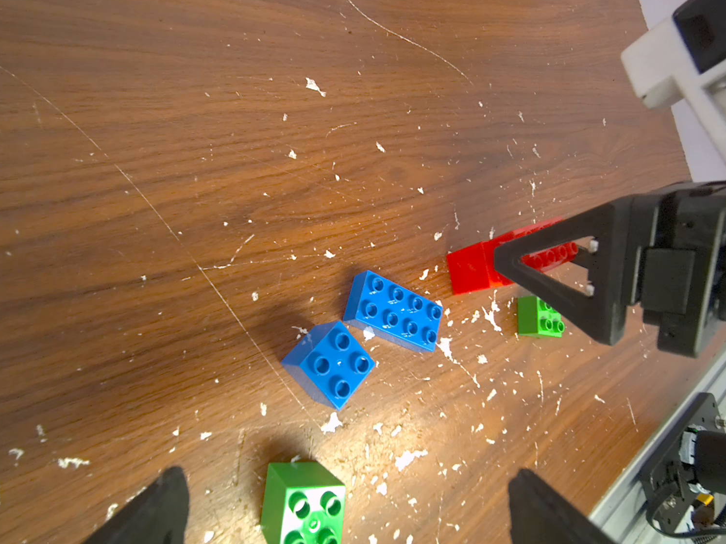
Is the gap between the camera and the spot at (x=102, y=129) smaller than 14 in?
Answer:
yes
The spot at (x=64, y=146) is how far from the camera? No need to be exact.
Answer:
Close to 6 in.
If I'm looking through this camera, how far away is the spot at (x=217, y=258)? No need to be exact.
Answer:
Roughly 7 in.
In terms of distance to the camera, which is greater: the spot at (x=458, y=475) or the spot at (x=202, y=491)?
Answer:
The spot at (x=458, y=475).
